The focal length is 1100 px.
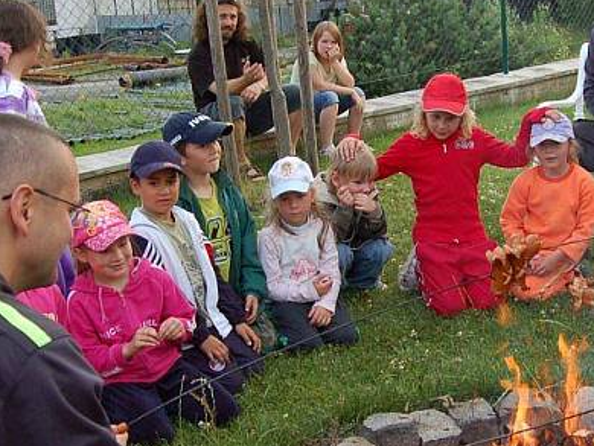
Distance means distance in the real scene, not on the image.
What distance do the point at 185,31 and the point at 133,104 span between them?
18.2 feet

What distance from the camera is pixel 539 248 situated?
200 inches

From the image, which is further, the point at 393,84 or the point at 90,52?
the point at 90,52

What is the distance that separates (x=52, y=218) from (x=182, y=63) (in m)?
18.8

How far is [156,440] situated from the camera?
436 cm

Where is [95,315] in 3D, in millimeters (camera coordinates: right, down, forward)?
(-845, 389, 4587)

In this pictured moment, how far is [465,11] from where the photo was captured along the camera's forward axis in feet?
42.0

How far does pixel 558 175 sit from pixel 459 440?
2090mm

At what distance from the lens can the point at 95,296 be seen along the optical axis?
4.61m

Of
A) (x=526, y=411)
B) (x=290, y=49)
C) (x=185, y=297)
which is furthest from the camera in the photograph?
(x=290, y=49)

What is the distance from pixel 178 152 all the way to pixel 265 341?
40.3 inches

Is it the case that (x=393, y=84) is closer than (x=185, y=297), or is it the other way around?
(x=185, y=297)

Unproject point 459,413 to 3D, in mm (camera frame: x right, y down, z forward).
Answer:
(632, 742, 4266)

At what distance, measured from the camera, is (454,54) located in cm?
1240

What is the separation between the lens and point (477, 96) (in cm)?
1130

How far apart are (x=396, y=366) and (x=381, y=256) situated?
1169 mm

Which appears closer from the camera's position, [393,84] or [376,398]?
[376,398]

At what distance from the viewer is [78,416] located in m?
2.13

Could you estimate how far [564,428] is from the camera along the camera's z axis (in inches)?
151

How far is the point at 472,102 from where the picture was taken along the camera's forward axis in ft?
37.1

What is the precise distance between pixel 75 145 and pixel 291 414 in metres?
7.37

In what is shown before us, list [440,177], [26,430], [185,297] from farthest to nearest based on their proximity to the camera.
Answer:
1. [440,177]
2. [185,297]
3. [26,430]

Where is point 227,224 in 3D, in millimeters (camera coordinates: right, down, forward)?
(-340, 8, 5394)
